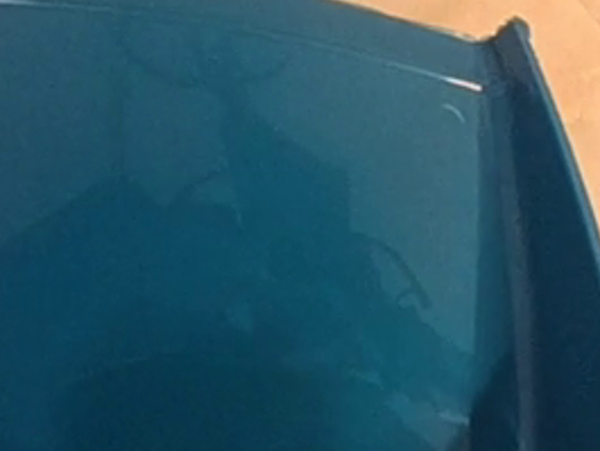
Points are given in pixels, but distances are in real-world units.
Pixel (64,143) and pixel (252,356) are 42 millimetres apart.
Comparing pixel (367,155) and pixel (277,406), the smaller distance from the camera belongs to pixel (277,406).
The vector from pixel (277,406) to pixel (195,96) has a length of 52 millimetres.
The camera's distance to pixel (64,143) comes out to 116 millimetres.
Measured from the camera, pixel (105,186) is 115 millimetres away.
